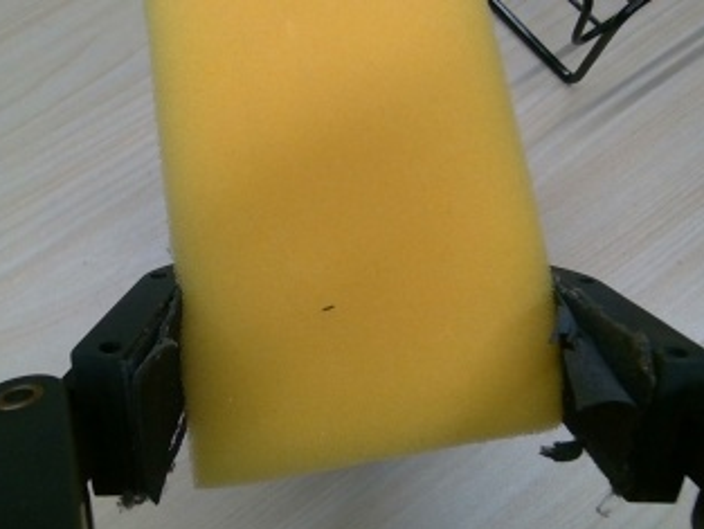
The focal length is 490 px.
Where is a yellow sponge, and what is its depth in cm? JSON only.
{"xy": [369, 354], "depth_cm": 8.5}
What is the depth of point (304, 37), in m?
0.093
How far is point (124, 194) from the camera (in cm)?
21.1
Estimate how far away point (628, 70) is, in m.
0.219
